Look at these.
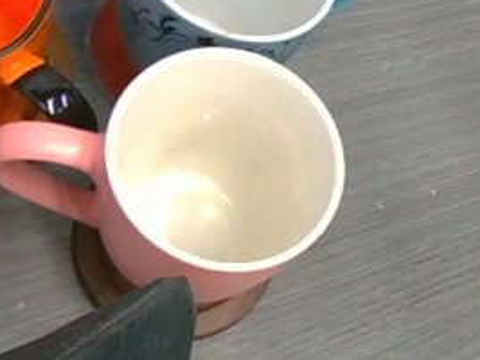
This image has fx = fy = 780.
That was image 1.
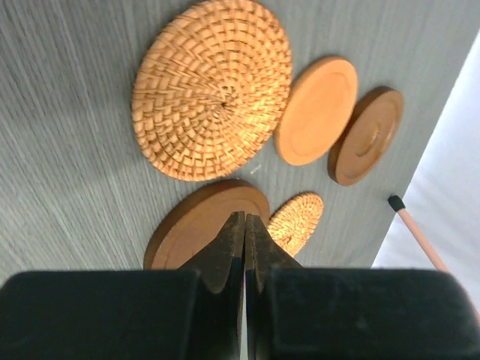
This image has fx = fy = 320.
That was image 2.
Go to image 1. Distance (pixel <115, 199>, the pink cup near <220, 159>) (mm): 65
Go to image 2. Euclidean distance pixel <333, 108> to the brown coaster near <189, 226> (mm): 148
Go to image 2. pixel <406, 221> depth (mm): 503
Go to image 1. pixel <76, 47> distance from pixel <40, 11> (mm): 101
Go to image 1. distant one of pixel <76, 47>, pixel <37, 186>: pixel <76, 47>
